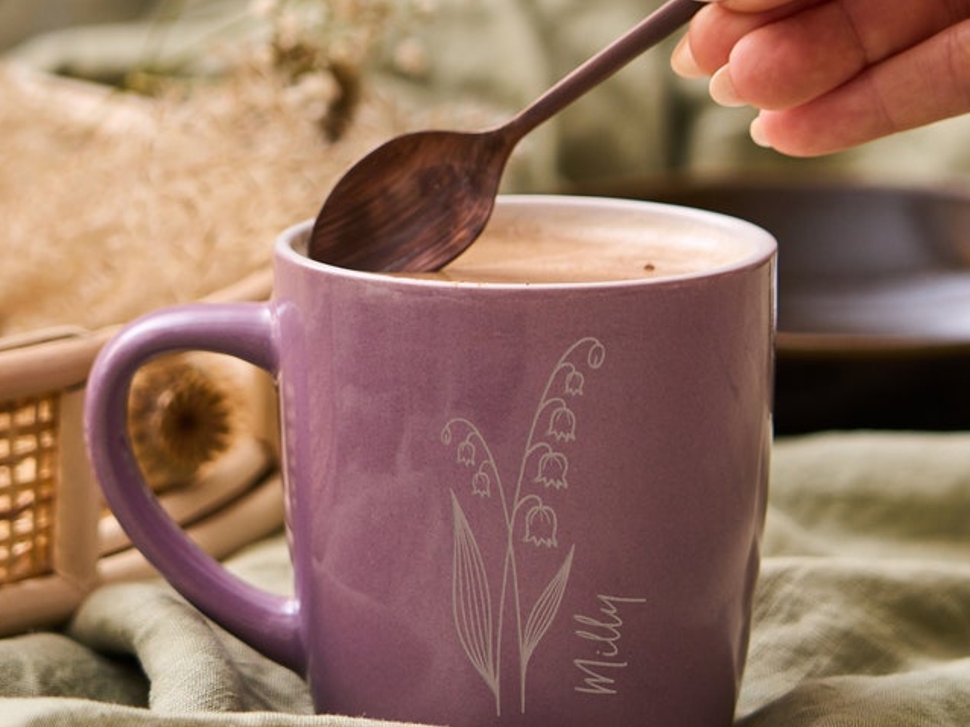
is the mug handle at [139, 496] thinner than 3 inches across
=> Yes
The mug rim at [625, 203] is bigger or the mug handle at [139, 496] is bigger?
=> mug rim
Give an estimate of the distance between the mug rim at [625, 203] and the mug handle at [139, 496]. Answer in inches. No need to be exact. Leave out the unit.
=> 4
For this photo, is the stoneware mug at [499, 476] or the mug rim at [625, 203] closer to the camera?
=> stoneware mug
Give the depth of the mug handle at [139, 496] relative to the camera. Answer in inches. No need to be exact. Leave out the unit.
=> 17
